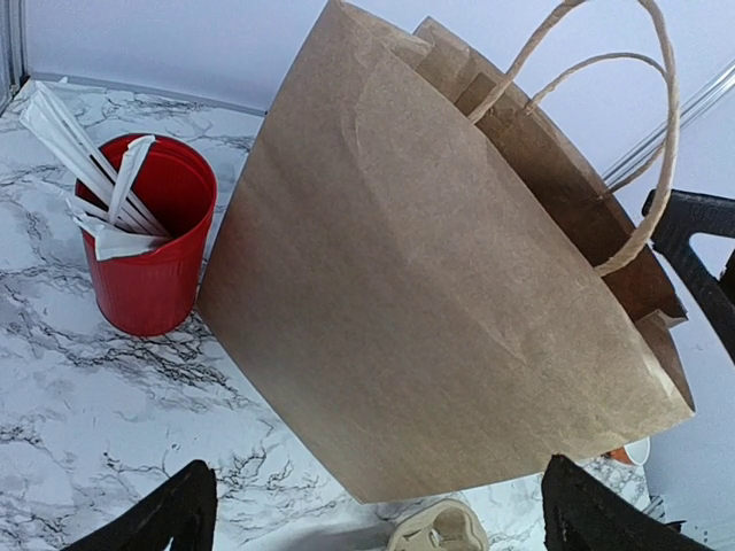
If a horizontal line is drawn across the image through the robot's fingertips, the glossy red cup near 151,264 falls above it.
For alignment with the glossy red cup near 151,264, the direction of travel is left.
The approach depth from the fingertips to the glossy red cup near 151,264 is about 0.15 metres.
